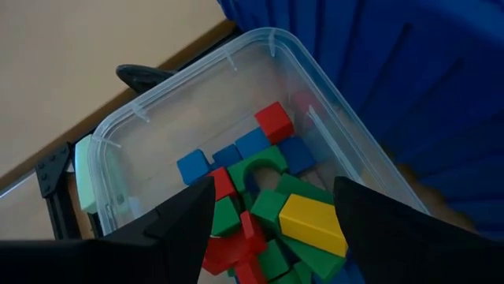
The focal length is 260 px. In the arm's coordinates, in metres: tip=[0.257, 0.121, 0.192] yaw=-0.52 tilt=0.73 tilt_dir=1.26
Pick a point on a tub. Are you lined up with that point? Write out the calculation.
Tub: pixel (126, 126)
Where the gripper would land, going straight down: (292, 215)
Error right in the picture ≈ -0.130 m
Error up in the picture ≈ 0.067 m
Picture right, in the arm's axes = (cos(yaw), sin(yaw)) = (cos(-0.52), sin(-0.52)) = (0.868, -0.497)
Picture up, in the arm's axes = (-sin(yaw), cos(yaw)) = (0.497, 0.868)
Move = error right · picture right + error up · picture up = -0.130 · (0.868, -0.497) + 0.067 · (0.497, 0.868) = (-0.080, 0.123) m
Target = tip + move = (0.257, 0.121) + (-0.080, 0.123) = (0.177, 0.244) m
Distance to move = √((-0.080)² + 0.123²) = 0.147 m
Lined up (within 0.02 m)? 0.147 ≥ 0.02, so no
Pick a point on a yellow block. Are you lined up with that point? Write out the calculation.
Yellow block: pixel (311, 221)
Where the gripper would land, going straight down: (292, 215)
Error right in the picture ≈ 0.016 m
Error up in the picture ≈ -0.005 m
Picture right, in the arm's axes = (cos(yaw), sin(yaw)) = (cos(-0.52), sin(-0.52)) = (0.868, -0.497)
Picture up, in the arm's axes = (-sin(yaw), cos(yaw)) = (0.497, 0.868)
Move = error right · picture right + error up · picture up = 0.016 · (0.868, -0.497) + (-0.005) · (0.497, 0.868) = (0.011, -0.012) m
Target = tip + move = (0.257, 0.121) + (0.011, -0.012) = (0.268, 0.109) m
Distance to move = √(0.011² + (-0.012)²) = 0.016 m
Lined up (within 0.02 m)? 0.016 < 0.02, so yes
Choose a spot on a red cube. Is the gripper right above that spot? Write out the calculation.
Red cube: pixel (274, 121)
Where the gripper would land, going straight down: (292, 215)
Error right in the picture ≈ -0.015 m
Error up in the picture ≈ 0.096 m
Picture right, in the arm's axes = (cos(yaw), sin(yaw)) = (cos(-0.52), sin(-0.52)) = (0.868, -0.497)
Picture up, in the arm's axes = (-sin(yaw), cos(yaw)) = (0.497, 0.868)
Move = error right · picture right + error up · picture up = -0.015 · (0.868, -0.497) + 0.096 · (0.497, 0.868) = (0.035, 0.091) m
Target = tip + move = (0.257, 0.121) + (0.035, 0.091) = (0.292, 0.212) m
Distance to move = √(0.035² + 0.091²) = 0.097 m
Lined up (within 0.02 m)? 0.097 ≥ 0.02, so no
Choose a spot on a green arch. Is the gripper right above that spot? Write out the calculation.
Green arch: pixel (264, 162)
Where the gripper would land, going straight down: (292, 215)
Error right in the picture ≈ -0.031 m
Error up in the picture ≈ 0.062 m
Picture right, in the arm's axes = (cos(yaw), sin(yaw)) = (cos(-0.52), sin(-0.52)) = (0.868, -0.497)
Picture up, in the arm's axes = (-sin(yaw), cos(yaw)) = (0.497, 0.868)
Move = error right · picture right + error up · picture up = -0.031 · (0.868, -0.497) + 0.062 · (0.497, 0.868) = (0.004, 0.069) m
Target = tip + move = (0.257, 0.121) + (0.004, 0.069) = (0.261, 0.190) m
Distance to move = √(0.004² + 0.069²) = 0.069 m
Lined up (within 0.02 m)? 0.069 ≥ 0.02, so no
